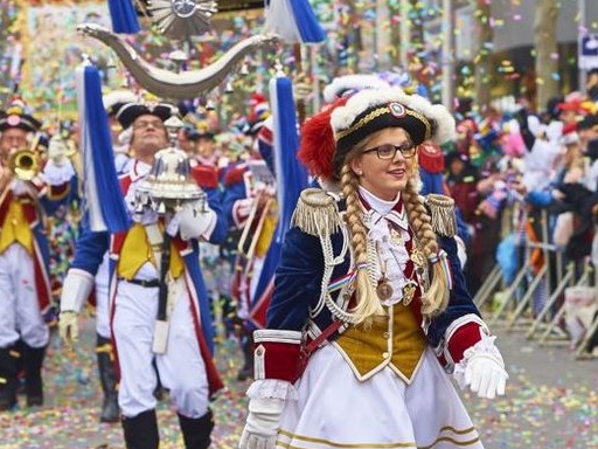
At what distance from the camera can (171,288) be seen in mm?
10317

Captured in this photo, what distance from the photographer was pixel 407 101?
273 inches

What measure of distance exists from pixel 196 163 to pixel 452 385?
18.3 feet

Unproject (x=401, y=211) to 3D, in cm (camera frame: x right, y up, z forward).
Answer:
(31, 4, 697)

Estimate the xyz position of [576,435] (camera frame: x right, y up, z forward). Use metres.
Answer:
(1.45, -1.11, 12.27)

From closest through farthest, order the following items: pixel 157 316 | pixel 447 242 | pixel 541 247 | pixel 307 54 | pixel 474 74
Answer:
pixel 447 242
pixel 157 316
pixel 307 54
pixel 541 247
pixel 474 74

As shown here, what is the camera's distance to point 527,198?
18597mm

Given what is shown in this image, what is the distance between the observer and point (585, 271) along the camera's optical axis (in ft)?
56.5

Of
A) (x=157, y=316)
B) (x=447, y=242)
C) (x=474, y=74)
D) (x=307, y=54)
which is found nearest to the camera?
(x=447, y=242)

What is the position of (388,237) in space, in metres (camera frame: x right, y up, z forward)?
(0.26, -0.04, 6.84)

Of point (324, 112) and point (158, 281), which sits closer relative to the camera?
point (324, 112)

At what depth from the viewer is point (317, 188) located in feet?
22.9

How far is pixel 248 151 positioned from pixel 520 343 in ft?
11.2

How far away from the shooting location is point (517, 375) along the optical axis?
15.8m

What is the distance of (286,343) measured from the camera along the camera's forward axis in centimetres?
675

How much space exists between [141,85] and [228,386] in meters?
4.77

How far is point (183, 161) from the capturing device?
414 inches

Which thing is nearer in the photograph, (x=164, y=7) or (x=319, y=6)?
(x=164, y=7)

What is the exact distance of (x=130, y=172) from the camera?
11.0 meters

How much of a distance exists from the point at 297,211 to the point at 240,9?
4.70 metres

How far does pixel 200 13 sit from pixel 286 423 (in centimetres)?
449

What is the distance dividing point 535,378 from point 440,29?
81.1 feet

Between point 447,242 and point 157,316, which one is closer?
point 447,242
